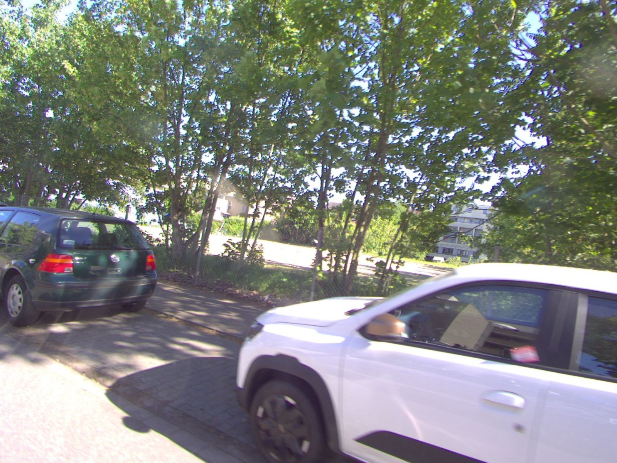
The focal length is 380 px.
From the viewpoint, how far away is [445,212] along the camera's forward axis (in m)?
8.49

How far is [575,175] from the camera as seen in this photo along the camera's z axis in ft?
20.0

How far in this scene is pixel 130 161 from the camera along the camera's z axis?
11.6 meters

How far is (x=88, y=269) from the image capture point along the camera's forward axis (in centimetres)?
479

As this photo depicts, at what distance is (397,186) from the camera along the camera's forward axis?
858cm

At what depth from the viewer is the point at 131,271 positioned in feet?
17.3

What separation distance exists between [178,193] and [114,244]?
513cm

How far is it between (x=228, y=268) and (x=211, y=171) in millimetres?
3582

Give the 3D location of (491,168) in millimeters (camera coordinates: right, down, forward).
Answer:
(3709, -1225, 7707)

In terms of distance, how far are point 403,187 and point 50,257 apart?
7.51 m

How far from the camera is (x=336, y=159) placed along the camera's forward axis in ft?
21.5

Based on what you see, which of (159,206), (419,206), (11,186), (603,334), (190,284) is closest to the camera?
(603,334)

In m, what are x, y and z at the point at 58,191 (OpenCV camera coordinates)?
(-10.38, -1.58, 16.01)

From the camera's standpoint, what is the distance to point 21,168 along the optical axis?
14944 mm

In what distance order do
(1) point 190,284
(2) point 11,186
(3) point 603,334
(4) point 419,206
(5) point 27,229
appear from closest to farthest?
(3) point 603,334 → (5) point 27,229 → (4) point 419,206 → (1) point 190,284 → (2) point 11,186

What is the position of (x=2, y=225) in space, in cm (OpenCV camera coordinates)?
(-425, -8, 535)

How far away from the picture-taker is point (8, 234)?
207 inches

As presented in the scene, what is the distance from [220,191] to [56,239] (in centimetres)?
633

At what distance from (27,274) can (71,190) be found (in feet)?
39.1

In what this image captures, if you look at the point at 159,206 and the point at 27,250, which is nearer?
the point at 27,250

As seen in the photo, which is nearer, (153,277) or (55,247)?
(55,247)

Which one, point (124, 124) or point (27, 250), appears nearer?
point (27, 250)

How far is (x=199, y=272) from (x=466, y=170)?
632 cm
